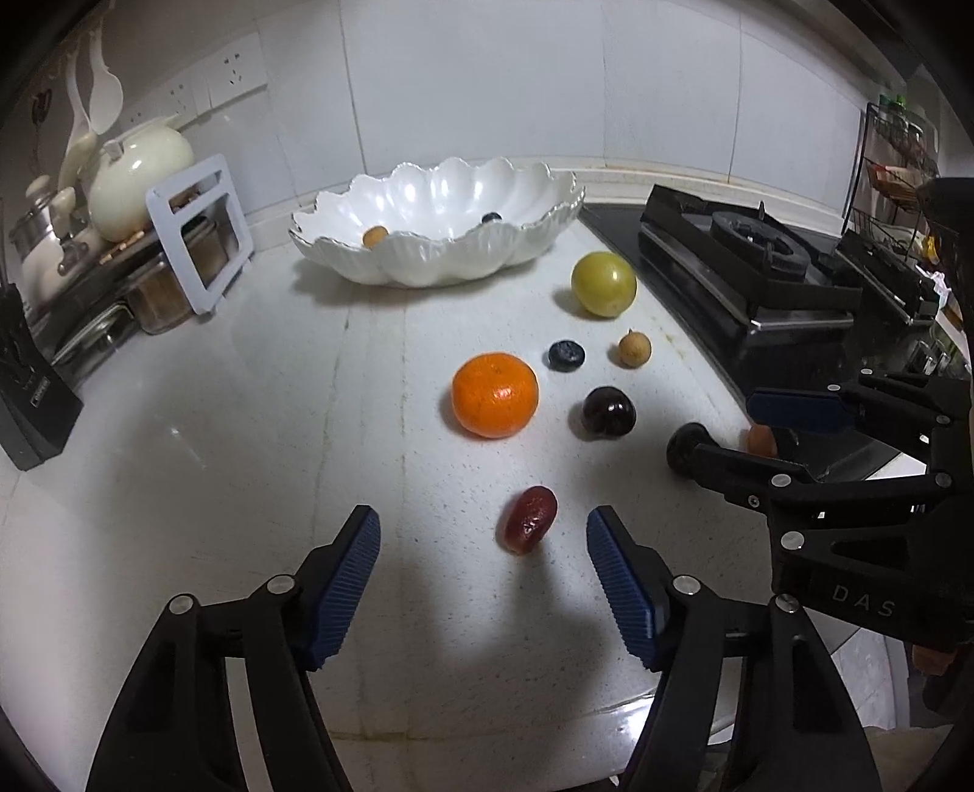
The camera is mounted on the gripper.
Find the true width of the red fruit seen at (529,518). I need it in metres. 0.019m.
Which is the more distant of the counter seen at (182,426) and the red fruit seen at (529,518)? The counter.
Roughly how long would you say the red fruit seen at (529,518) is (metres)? 0.032m.
